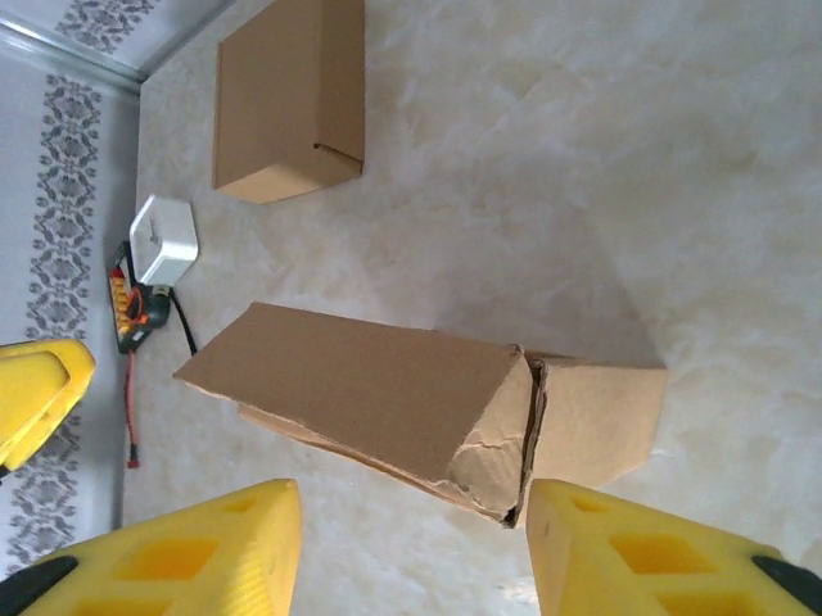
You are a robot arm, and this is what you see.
[request] Measure the gap from the fingertips to the box at <373, 392>.
[reply] 69 millimeters
